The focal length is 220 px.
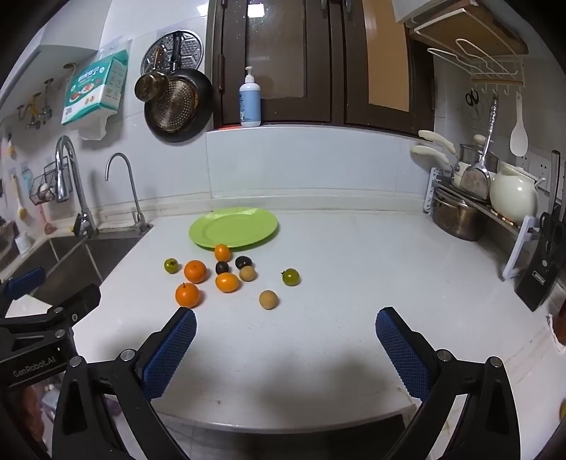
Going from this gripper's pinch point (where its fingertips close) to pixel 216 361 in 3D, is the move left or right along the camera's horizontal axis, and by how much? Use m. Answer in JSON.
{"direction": "left", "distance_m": 0.085}

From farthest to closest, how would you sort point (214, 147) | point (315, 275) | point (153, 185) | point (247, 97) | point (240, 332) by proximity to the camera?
point (153, 185), point (214, 147), point (247, 97), point (315, 275), point (240, 332)

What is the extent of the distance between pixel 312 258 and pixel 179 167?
18.63 inches

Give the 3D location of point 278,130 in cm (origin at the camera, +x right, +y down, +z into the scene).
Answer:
(-2.1, -30.4, 53.3)

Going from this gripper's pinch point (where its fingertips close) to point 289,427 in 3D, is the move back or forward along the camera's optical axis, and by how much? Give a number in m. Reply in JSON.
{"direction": "forward", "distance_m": 0.029}

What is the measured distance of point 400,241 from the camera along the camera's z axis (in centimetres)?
47.8

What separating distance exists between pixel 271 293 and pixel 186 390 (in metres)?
0.177

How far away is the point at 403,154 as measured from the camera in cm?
56.4

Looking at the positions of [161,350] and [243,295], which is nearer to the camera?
[161,350]

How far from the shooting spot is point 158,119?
450 millimetres

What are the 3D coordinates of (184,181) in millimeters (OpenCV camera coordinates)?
(-306, -188, 591)

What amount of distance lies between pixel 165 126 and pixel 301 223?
46.5 cm

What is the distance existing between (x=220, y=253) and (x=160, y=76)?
0.490 m

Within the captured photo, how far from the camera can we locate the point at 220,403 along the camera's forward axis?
177 mm

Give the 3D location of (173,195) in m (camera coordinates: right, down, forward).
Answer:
(-0.353, -0.151, 0.610)

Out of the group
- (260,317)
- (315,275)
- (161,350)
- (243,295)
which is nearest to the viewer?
(161,350)

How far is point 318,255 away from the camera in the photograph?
43.1 cm

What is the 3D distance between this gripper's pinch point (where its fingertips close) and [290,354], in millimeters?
147

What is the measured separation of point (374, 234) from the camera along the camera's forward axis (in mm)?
505

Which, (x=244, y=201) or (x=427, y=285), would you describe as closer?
(x=427, y=285)

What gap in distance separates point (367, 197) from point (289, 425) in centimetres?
61.4

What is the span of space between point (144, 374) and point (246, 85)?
631mm

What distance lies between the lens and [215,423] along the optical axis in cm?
15.6

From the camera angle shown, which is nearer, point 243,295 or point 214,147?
point 243,295

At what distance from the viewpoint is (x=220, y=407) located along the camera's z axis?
0.570ft

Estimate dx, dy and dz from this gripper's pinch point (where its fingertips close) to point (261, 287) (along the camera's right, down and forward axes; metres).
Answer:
(-0.041, 0.035, 0.220)

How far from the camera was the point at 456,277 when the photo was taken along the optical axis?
1.145 ft
